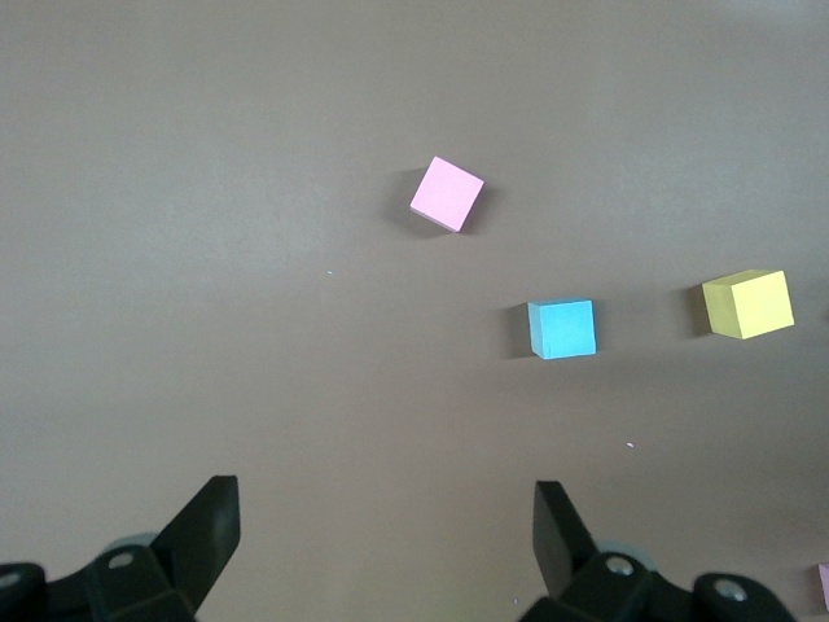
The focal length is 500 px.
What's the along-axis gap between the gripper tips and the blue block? About 39.8 centimeters.
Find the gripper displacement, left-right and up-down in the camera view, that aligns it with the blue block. Right by 17.0 centimeters and up by 1.1 centimeters.
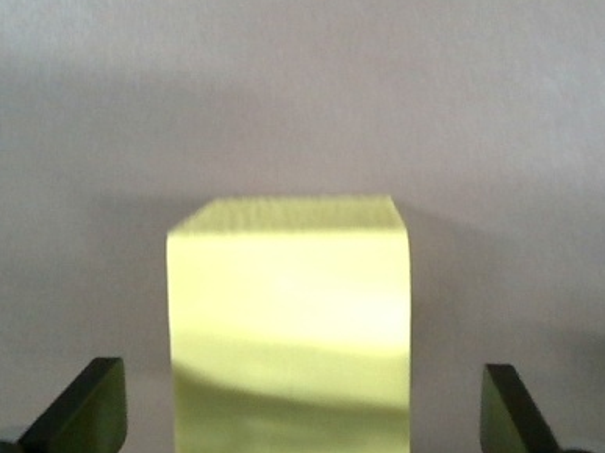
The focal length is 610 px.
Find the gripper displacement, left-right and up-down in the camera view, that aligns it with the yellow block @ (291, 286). Left by 0.2 centimeters and up by 3.6 centimeters.
